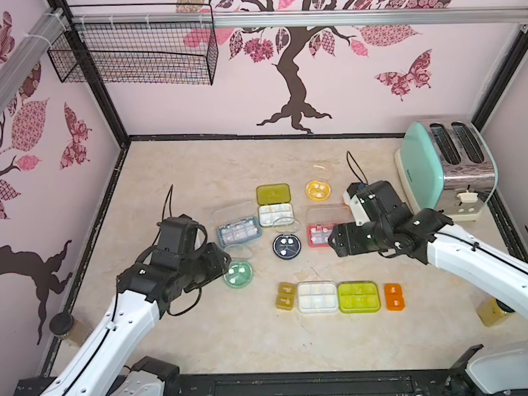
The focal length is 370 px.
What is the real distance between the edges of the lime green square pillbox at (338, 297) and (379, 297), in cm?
10.0
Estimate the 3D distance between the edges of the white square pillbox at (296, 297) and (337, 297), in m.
0.10
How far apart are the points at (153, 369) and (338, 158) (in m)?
0.77
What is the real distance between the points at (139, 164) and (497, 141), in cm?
113.3
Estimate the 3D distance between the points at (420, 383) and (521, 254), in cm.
49.5
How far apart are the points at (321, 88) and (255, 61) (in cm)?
22.5
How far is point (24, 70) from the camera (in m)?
0.76
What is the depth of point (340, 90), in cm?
116.9
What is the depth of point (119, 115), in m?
1.19
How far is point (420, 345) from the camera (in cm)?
82.5
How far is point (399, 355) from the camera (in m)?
0.81
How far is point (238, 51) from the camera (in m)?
1.05
